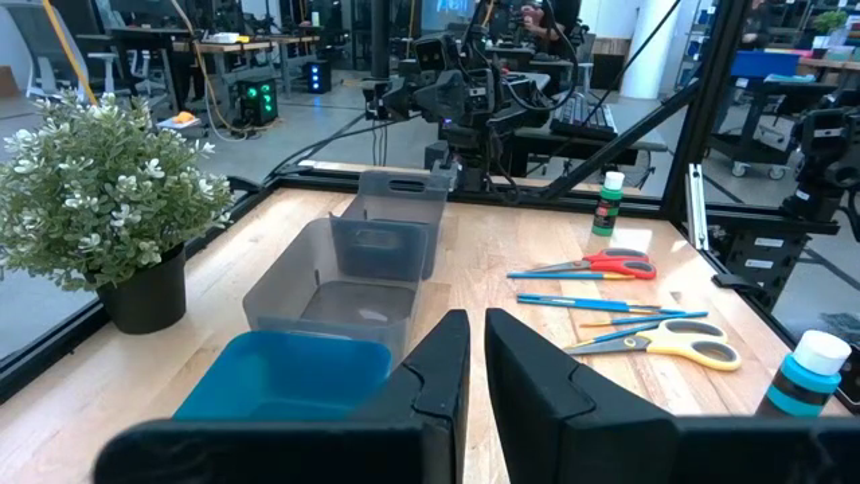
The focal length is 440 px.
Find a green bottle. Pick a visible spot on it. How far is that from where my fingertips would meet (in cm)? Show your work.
Where the fingertips would meet: pixel (473, 322), depth ≈ 11.0 cm
Green bottle: pixel (610, 194), depth ≈ 66.5 cm
Forward = object depth - fingertip depth = 66.5 - 11.0 = 55.5 cm
Right of the fingertips ≈ 26.1 cm
Down from the fingertips ≈ -9.9 cm
Straight-line distance = √(forward² + right² + down²) = √(55.5² + 26.1² + (-9.9)²) = 62.1 cm
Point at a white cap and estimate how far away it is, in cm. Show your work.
Location: (823, 351)
Edges: (812, 371), (830, 335)
Size in the image = √((830 - 812)² + (371 - 335)²) = 40 px
Actual size ≈ 2.9 cm
Depth = focal length · actual size / size in the image = 440 · 2.9 / 40 = 31.9 cm
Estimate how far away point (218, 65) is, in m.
3.85
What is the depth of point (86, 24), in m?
3.43
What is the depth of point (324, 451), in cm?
3.5
